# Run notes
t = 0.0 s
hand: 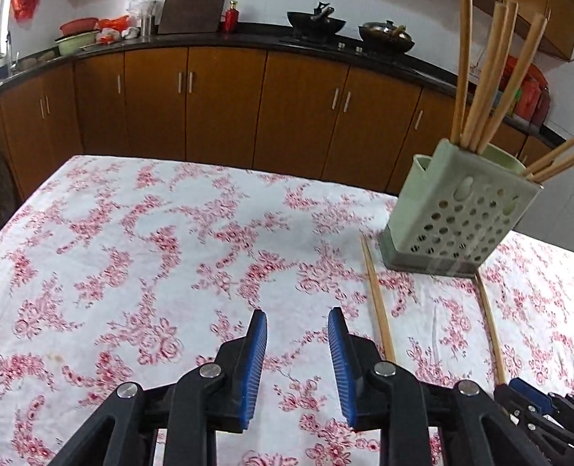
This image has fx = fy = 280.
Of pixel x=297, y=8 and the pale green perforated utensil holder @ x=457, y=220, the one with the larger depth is pixel x=297, y=8.
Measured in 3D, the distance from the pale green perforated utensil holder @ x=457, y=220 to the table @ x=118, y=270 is 307 mm.
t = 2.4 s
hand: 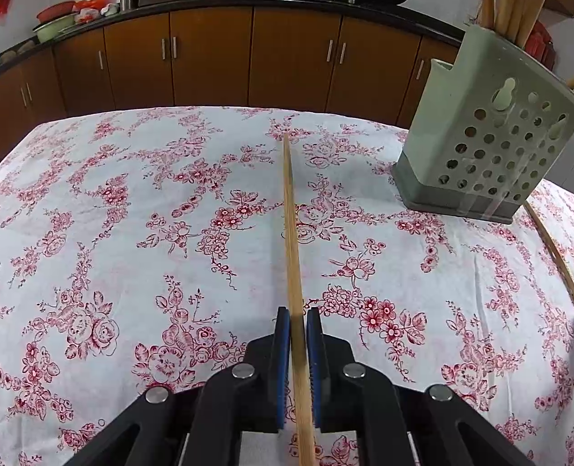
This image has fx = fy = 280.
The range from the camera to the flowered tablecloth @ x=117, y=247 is 145 mm.
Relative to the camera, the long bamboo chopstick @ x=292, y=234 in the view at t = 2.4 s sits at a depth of 158 mm.
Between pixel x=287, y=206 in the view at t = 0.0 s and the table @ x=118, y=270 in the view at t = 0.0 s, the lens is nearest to the table @ x=118, y=270 in the view at t = 0.0 s.
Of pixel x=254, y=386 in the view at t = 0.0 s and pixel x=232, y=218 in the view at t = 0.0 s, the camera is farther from pixel x=232, y=218 in the view at t = 0.0 s.
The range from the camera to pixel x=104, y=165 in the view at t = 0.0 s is 332 mm.
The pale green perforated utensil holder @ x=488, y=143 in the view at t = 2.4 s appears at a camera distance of 145 mm.
